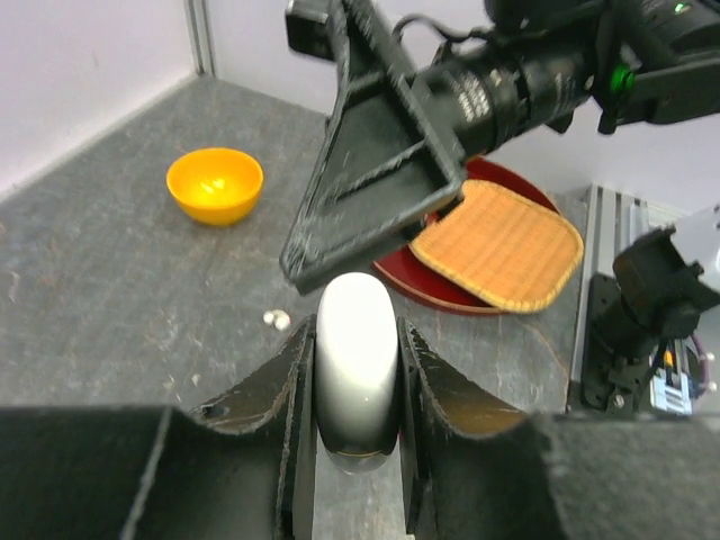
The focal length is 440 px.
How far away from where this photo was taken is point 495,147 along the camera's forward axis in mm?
250

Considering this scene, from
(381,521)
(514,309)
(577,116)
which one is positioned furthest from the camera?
(577,116)

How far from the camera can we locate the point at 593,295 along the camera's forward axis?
1.795 ft

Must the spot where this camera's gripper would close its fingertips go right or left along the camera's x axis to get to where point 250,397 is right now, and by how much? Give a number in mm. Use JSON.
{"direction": "left", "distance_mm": 20}

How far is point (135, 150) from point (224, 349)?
1.210 ft

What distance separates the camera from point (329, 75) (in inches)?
29.43

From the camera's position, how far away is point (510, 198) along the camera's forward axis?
24.65 inches

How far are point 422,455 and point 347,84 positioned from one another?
15.4 centimetres

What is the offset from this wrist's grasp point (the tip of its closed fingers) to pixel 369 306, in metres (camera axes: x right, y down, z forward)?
(0.002, -0.009, -0.031)

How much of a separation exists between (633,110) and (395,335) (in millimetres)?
210

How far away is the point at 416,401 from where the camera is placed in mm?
88

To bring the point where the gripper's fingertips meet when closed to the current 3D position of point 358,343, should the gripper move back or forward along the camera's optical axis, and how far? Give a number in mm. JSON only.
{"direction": "back", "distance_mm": 40}

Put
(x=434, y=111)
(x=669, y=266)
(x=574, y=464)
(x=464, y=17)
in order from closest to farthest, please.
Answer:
(x=574, y=464) → (x=434, y=111) → (x=669, y=266) → (x=464, y=17)

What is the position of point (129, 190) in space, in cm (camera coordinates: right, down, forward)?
(-31.4, -10.8, 58.0)

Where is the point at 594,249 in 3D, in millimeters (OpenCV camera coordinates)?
(320, -32, 615)

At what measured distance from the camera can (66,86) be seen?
60.2 centimetres

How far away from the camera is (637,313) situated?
42.3 cm

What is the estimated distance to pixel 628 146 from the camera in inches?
25.72

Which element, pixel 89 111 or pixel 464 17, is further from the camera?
pixel 89 111

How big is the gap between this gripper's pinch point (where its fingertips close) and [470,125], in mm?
135

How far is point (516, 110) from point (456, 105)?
3.7 cm

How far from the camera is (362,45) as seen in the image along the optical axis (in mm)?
189

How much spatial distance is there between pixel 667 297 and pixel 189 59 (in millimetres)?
829

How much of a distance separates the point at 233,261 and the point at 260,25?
0.46 meters

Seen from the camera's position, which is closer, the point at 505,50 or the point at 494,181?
the point at 505,50

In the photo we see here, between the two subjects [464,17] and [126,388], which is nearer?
[126,388]

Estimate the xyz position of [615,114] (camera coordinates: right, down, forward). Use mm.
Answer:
(137, -87, 240)
